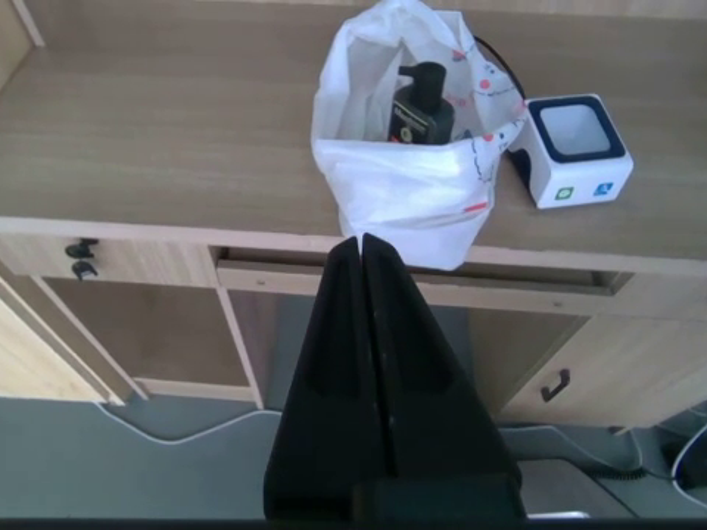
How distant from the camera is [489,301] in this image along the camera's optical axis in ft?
2.107

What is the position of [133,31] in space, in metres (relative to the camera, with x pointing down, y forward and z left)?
(-0.355, 0.724, 0.336)

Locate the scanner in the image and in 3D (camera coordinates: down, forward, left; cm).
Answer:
(573, 147), at (-12.3, 54.1, -23.0)

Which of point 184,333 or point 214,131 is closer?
point 214,131

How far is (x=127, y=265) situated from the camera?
59.2 cm

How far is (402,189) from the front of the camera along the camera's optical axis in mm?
459

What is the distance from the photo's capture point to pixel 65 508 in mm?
961

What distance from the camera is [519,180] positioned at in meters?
0.587

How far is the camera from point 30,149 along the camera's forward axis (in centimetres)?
56.6

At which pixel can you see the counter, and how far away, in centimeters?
[136,133], 59.2 centimeters

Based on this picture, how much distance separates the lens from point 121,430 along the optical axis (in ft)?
3.466

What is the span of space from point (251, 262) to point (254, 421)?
0.612m

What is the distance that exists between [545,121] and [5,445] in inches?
47.82

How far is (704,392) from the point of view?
0.846 meters

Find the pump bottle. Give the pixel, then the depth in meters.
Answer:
[420,108], 0.497 meters

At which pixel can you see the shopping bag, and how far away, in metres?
[408,162], 0.450 metres

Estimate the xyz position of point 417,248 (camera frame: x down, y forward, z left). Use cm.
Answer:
(-1.6, 48.4, -6.0)

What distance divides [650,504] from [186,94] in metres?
1.171

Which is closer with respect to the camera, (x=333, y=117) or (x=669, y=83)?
(x=333, y=117)

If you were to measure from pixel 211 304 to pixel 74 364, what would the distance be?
1.089ft

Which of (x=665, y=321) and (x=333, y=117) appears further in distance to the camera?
(x=665, y=321)
